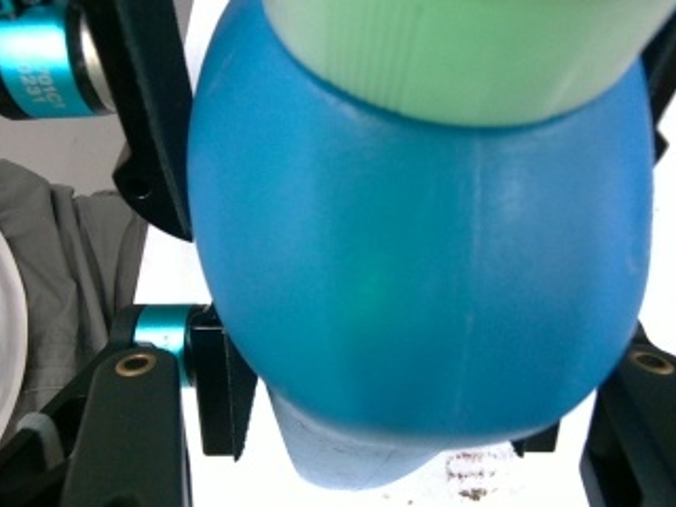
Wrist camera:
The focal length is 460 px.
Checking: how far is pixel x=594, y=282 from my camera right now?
6 cm.
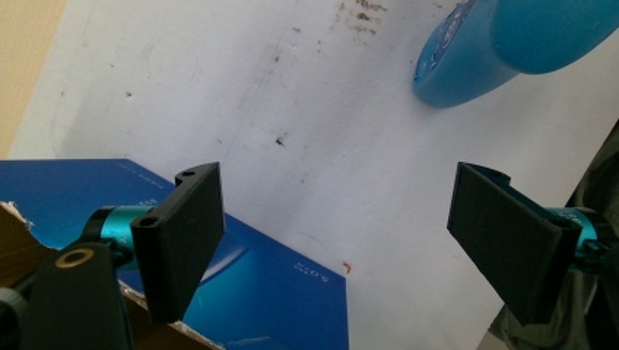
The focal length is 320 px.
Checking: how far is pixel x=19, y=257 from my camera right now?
24 cm.
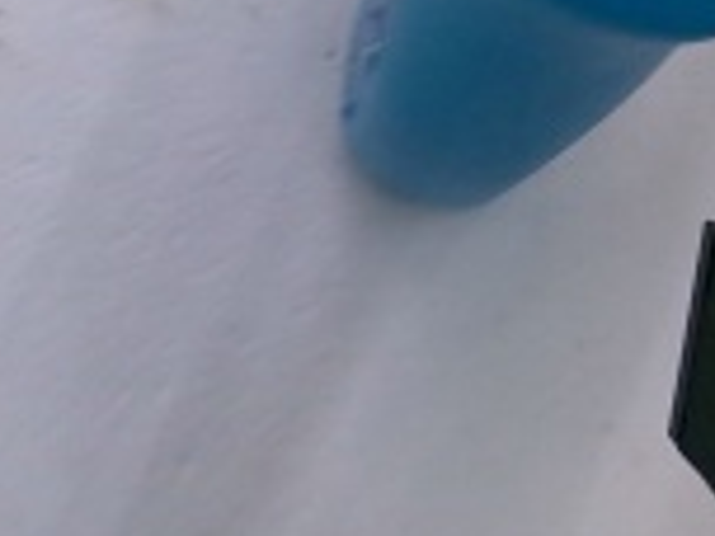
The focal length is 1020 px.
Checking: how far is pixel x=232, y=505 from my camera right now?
24 cm.
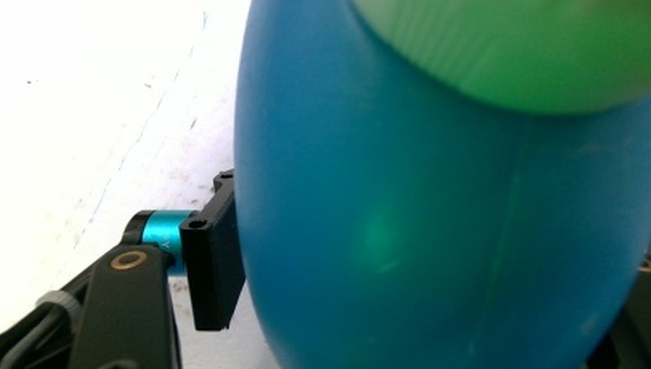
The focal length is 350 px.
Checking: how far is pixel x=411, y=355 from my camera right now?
6 cm.
